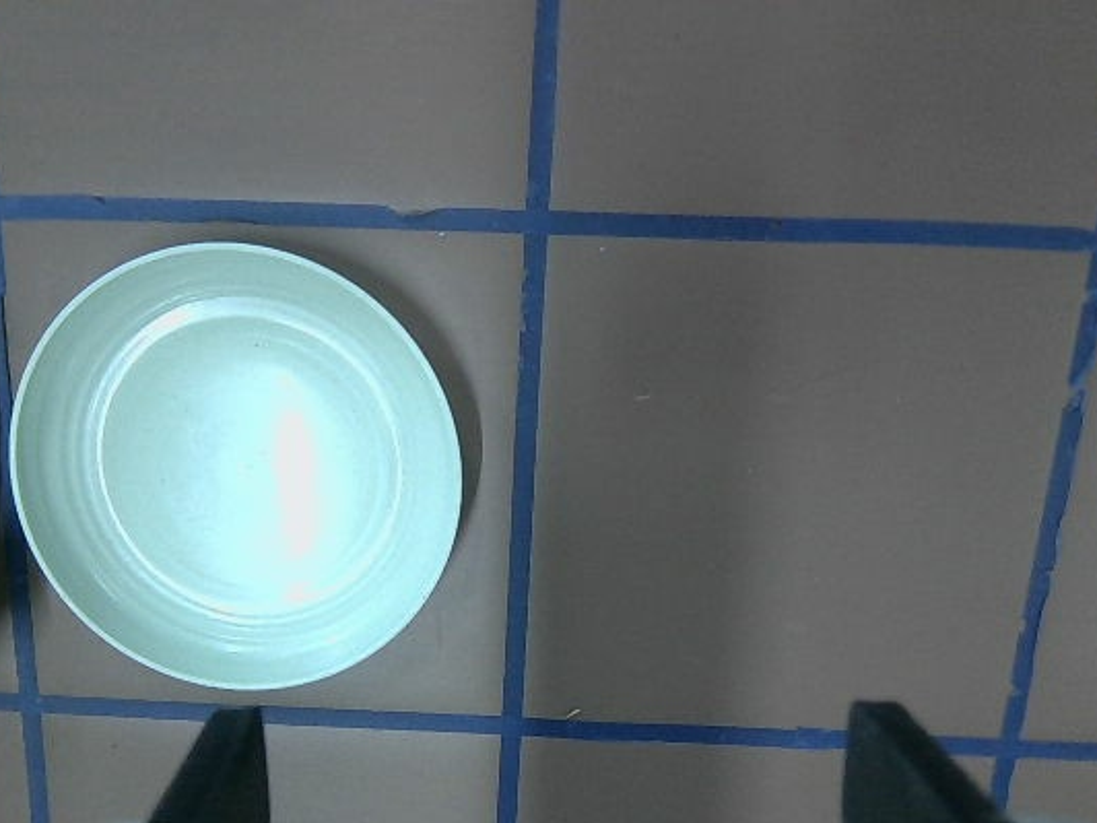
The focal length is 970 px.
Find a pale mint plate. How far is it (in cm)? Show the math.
Pixel: (238, 463)
Edge pixels: (11, 466), (462, 466)
Span in the image = 462 - 11 = 451 px
Real span: about 19.5 cm
Depth = focal length * real span / span in the image = 970 * 19.5 / 451 = 41.9 cm
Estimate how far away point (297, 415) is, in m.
0.425
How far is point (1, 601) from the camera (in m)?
0.460
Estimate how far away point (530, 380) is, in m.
0.425
